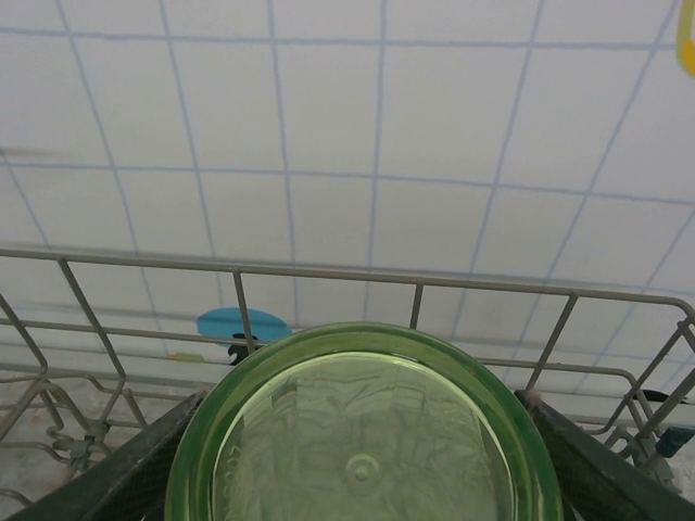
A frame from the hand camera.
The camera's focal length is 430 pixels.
<question>From where the camera stands, is the surface at x=265, y=164 or the lime green cup at x=364, y=434 closer? Format: JSON</question>
<answer>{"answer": "lime green cup at x=364, y=434"}</answer>
<question>For this image, determine the depth of the surface at x=497, y=479. I need it in centimeters. Format: JSON</question>
<answer>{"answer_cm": 8.0}</answer>
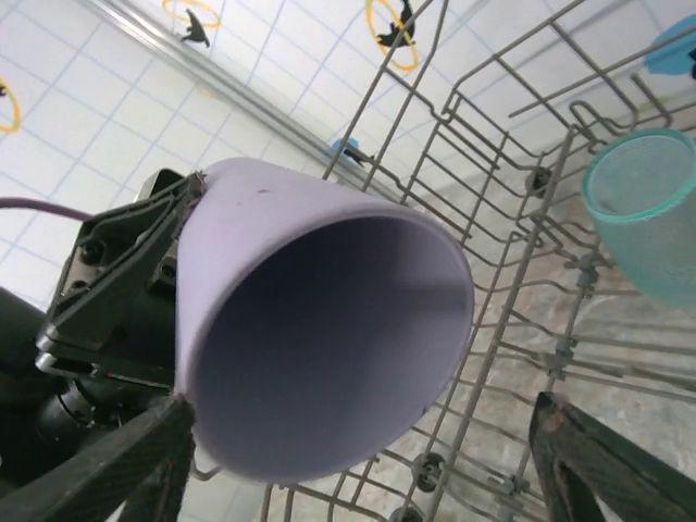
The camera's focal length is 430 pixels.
<question>From where the camera stands, is the lavender cup at x=327, y=347 or the teal cup at x=647, y=213 closer? Format: JSON</question>
<answer>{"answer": "lavender cup"}</answer>
<question>For this image, determine the depth of the surface at x=113, y=422. I need it in centimeters. Format: JSON</question>
<answer>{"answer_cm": 22.3}</answer>
